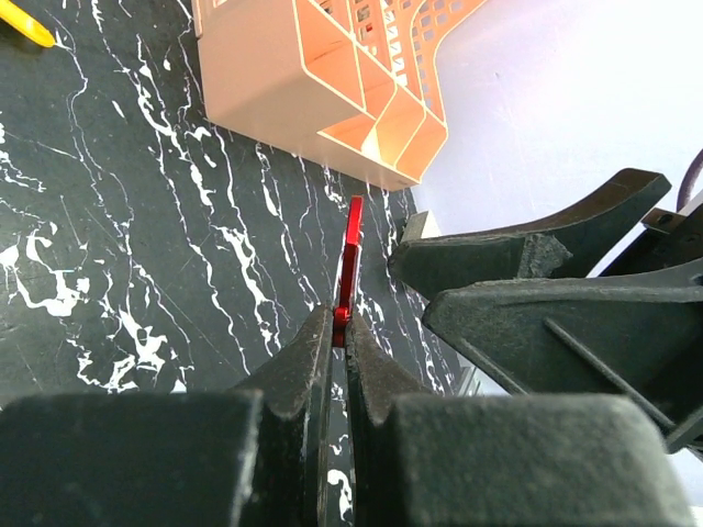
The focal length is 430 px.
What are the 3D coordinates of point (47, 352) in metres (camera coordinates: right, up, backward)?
(-0.135, -0.039, -0.194)

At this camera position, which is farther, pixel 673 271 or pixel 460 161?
pixel 460 161

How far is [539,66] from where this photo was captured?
1.910 ft

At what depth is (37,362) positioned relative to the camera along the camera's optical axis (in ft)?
0.623

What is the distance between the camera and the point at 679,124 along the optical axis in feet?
1.765

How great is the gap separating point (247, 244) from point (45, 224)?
0.139 meters

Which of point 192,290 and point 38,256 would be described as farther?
point 192,290

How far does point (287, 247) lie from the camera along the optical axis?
0.363 meters

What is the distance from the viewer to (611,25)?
0.539m

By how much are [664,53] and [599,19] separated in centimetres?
8.8

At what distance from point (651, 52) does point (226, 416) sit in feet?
2.269

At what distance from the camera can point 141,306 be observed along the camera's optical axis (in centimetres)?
23.8

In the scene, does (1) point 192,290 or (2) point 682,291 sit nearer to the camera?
(2) point 682,291

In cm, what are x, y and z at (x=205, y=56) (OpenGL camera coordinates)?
(-10.1, 15.3, -31.2)

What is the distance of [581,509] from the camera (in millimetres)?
29

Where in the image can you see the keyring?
(349,257)

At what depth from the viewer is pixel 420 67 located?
1.825 ft

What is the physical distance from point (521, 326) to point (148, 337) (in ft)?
0.643
